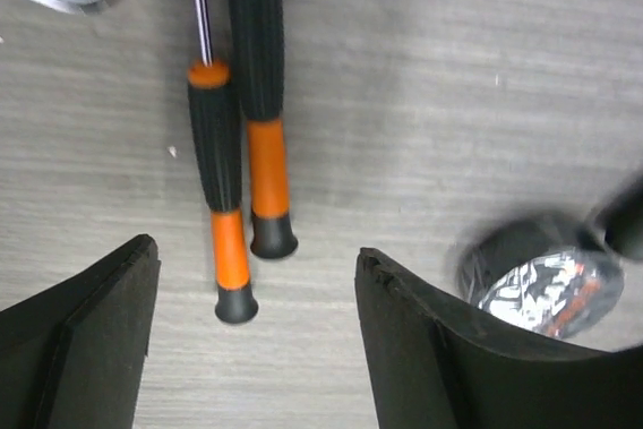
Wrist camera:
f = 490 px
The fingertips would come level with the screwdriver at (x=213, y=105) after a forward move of 2.0cm.
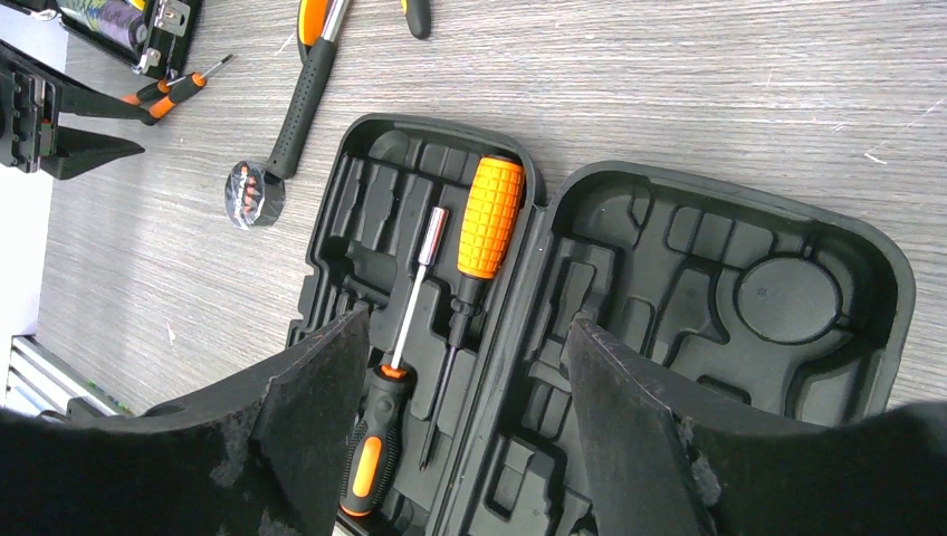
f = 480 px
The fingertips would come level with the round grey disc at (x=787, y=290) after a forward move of 3.5cm.
